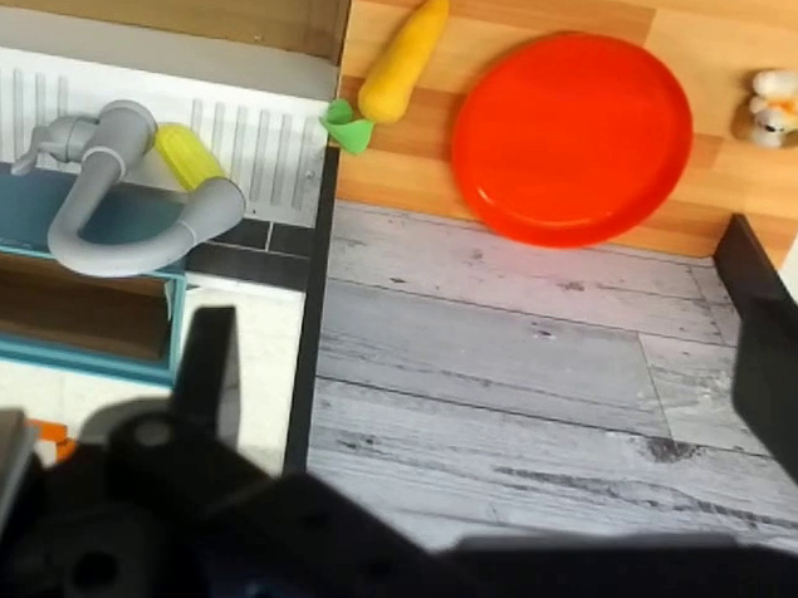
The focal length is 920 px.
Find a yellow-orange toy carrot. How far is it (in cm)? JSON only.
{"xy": [405, 63], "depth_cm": 66.4}
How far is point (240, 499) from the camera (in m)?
0.091
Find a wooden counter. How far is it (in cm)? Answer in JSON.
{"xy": [749, 5], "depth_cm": 66.5}
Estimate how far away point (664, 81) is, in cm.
68.4
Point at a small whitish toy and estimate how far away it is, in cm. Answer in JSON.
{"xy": [783, 107], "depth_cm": 68.9}
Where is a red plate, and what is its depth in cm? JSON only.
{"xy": [573, 137], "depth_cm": 71.7}
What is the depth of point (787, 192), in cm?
74.0
